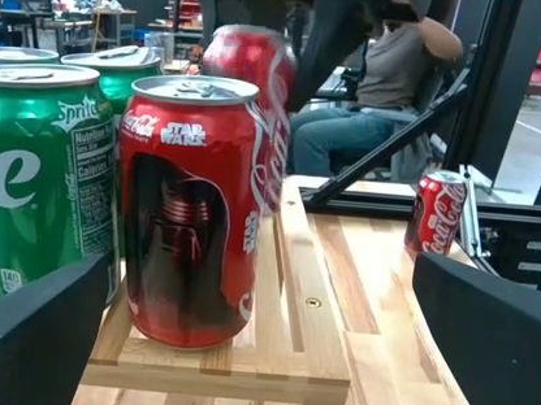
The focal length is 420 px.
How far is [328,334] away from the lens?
0.747ft

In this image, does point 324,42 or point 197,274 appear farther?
point 324,42

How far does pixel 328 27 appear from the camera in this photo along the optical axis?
0.258 metres

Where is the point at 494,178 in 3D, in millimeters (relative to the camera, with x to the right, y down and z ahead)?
(1809, -196, 3610)

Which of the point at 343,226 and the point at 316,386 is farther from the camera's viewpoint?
the point at 343,226

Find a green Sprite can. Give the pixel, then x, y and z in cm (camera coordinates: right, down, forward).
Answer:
[42,171], at (-9.1, -1.2, 15.9)

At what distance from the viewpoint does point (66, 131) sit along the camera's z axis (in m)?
0.158

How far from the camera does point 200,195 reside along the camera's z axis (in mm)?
158

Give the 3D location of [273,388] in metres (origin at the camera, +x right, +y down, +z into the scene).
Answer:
(0.001, 0.089, 0.201)

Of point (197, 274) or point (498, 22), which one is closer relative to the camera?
point (197, 274)

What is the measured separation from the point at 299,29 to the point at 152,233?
197 millimetres

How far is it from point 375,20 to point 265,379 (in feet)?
0.722

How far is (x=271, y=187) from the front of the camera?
0.197 meters

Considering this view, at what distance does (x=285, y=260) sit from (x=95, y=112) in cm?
16.8

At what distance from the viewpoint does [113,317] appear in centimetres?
21.5

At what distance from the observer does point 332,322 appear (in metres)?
0.237

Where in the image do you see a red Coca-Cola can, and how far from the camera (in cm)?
[191, 210], 16.0 cm

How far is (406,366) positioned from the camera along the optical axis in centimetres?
44.8

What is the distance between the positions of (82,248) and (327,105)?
1.941 m
